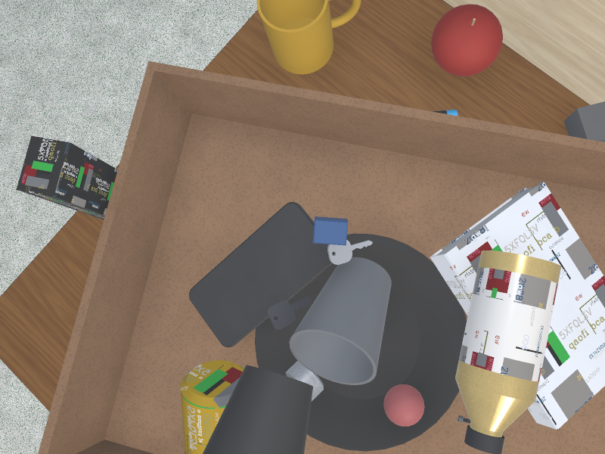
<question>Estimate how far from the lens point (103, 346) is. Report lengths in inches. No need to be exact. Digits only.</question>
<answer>22</answer>
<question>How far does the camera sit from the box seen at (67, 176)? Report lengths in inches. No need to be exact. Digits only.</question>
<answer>18</answer>
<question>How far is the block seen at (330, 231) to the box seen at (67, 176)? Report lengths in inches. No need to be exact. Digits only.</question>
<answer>9</answer>
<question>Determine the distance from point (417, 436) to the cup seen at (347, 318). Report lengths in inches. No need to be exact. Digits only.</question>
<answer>6</answer>
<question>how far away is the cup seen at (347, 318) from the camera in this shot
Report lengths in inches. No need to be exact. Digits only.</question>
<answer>19</answer>
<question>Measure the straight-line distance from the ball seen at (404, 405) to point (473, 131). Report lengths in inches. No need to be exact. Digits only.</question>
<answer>10</answer>
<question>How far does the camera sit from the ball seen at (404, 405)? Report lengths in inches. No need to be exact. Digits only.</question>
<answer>21</answer>
